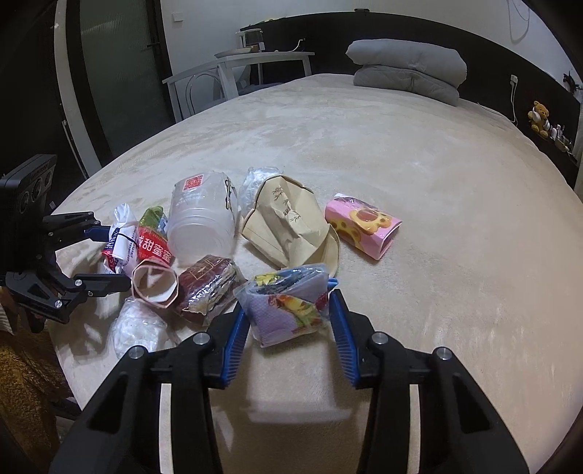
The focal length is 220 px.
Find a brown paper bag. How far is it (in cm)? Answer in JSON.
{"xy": [286, 224], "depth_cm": 15.8}
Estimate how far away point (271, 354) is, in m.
0.131
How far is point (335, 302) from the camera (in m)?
0.105
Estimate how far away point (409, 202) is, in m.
0.219
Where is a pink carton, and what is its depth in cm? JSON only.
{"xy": [359, 222], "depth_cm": 17.2}
